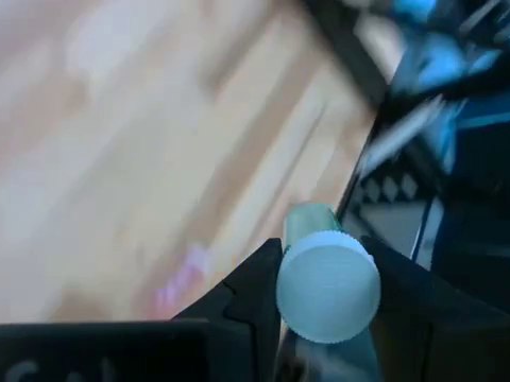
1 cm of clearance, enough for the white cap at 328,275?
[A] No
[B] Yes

[A]

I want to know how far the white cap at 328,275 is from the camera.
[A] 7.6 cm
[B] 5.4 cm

[A]

